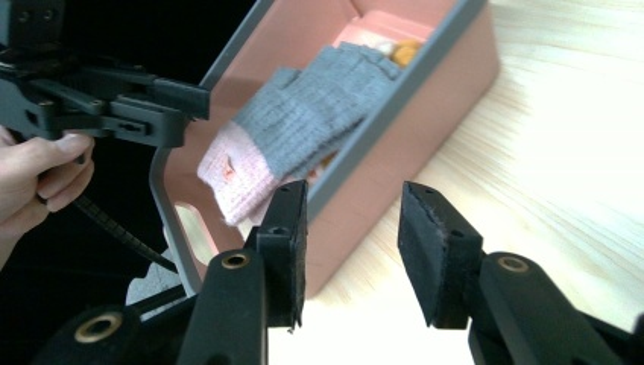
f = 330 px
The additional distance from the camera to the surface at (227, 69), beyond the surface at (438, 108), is 10.0cm.
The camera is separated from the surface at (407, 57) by 24.9cm.
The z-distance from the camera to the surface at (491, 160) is 21.7cm.
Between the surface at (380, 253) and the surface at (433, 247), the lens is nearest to the surface at (433, 247).
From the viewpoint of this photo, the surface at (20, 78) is 18.9cm away.
